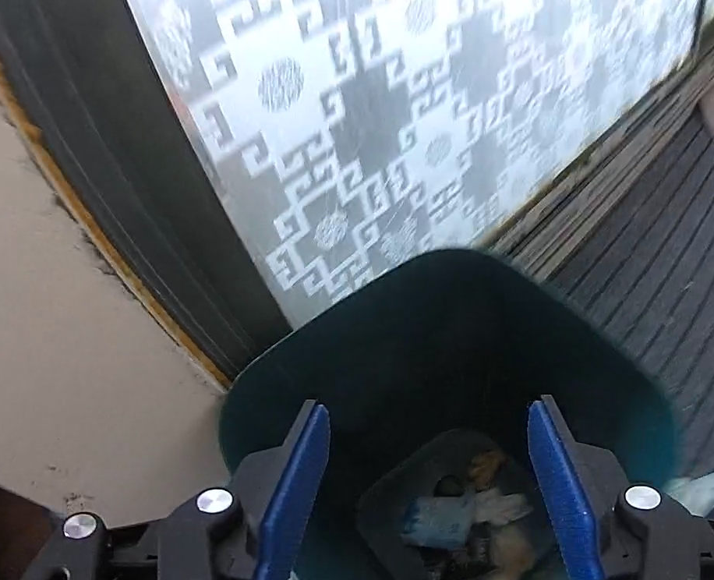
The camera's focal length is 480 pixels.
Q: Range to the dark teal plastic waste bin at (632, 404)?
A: 249mm
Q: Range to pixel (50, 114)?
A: 152mm
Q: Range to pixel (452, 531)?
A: 436mm
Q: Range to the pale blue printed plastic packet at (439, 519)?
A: 447mm
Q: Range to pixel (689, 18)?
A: 585mm
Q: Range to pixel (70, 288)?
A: 184mm
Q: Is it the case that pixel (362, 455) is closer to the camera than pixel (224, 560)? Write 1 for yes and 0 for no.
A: 0
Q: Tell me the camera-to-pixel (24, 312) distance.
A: 171mm
